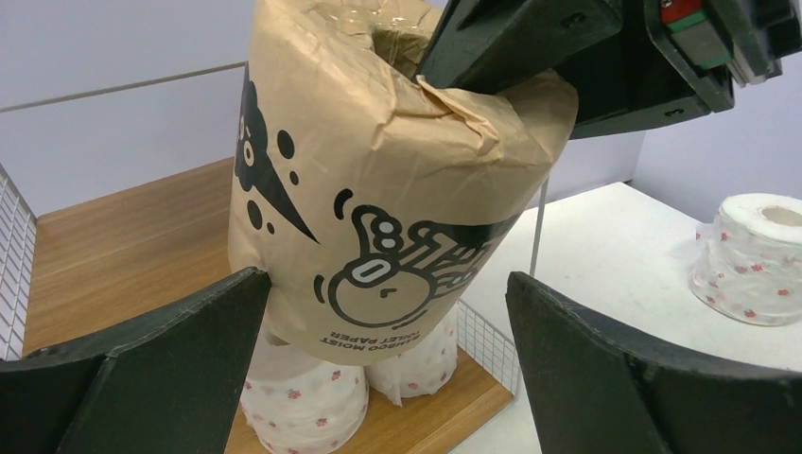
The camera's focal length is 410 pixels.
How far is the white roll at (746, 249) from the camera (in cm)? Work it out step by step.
Actual size ≈ 14.9 cm
Endpoints: (746, 194), (746, 322)
Size in pixels = 322 - 194 = 128 px
Distance = focal length · actual size / size in pixels = 410 · 14.9 / 128 = 47.7 cm
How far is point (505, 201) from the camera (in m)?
0.107
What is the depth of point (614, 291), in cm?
53.0
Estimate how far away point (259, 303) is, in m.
0.142
